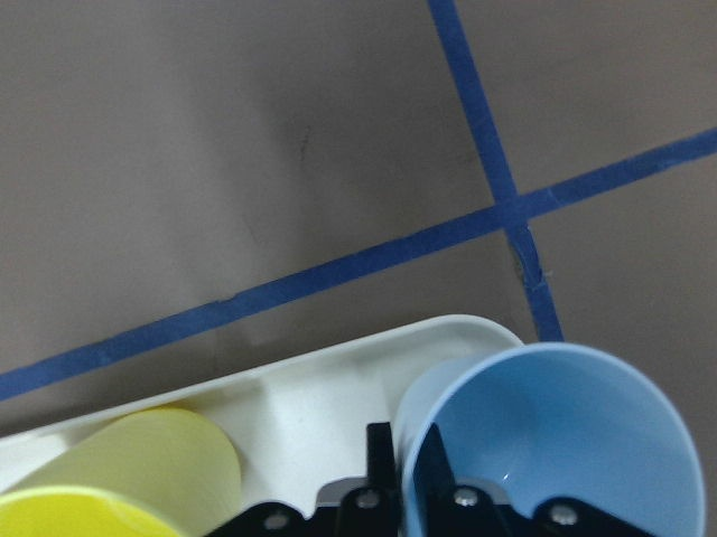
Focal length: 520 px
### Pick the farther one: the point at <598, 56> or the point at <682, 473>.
point at <598, 56>

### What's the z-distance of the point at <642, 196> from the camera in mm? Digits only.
215

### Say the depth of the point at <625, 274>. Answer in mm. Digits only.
217

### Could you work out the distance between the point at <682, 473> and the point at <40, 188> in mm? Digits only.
229

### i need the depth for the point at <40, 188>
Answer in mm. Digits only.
195

